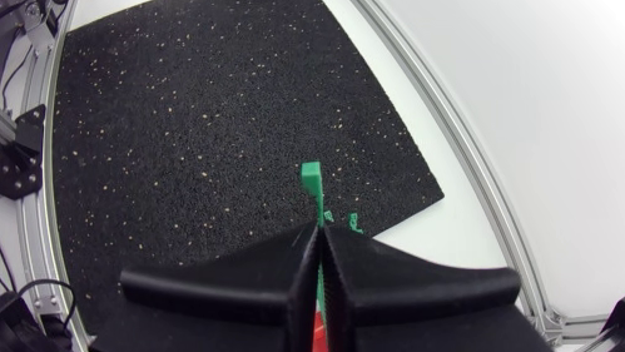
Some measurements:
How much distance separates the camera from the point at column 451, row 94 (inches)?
18.9 inches.
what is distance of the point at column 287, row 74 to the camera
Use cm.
45.2 centimeters.
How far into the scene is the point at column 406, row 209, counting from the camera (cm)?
41.0 centimeters.
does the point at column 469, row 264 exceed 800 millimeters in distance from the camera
No.
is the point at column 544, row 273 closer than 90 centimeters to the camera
Yes.
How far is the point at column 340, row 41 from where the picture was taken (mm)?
502 millimeters.
